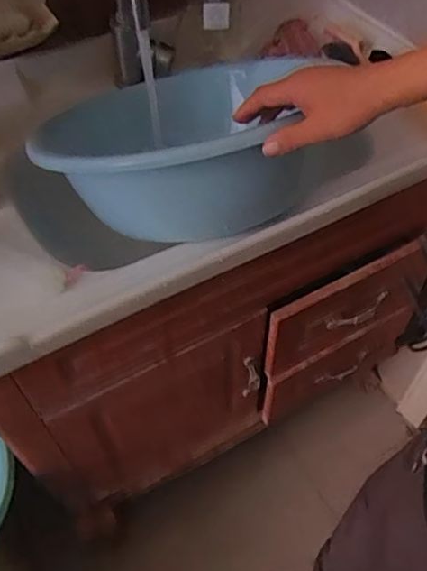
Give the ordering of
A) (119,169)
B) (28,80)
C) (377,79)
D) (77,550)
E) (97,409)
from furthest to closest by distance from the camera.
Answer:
(77,550) → (28,80) → (97,409) → (119,169) → (377,79)

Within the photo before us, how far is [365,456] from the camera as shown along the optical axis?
4.233 feet

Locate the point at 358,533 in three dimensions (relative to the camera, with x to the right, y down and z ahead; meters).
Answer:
(0.190, 0.323, 0.662)

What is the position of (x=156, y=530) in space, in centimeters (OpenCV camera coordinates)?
(-12.7, 54.5, 114.8)

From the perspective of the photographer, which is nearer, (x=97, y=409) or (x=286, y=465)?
(x=97, y=409)

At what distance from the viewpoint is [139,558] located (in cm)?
111.2

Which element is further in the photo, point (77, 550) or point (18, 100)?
point (77, 550)

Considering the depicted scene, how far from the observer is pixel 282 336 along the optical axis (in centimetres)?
77.0

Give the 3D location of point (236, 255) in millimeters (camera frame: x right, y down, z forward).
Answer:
(26, -33, 597)

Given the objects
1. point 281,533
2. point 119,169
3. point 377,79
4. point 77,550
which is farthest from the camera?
point 281,533

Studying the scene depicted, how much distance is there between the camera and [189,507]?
3.906 ft

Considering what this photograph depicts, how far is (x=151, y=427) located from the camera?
82.5cm

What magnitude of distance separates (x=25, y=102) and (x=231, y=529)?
0.981 m

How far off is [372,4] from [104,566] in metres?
1.212

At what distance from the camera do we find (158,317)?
2.063ft

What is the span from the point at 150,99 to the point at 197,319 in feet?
1.151

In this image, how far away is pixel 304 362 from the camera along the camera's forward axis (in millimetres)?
887

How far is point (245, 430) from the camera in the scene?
3.461 feet

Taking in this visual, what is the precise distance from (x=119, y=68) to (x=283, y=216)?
0.401 m

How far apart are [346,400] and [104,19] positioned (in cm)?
100.4

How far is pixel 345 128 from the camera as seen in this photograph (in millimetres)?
450

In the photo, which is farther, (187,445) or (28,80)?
(187,445)

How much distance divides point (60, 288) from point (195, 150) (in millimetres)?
220
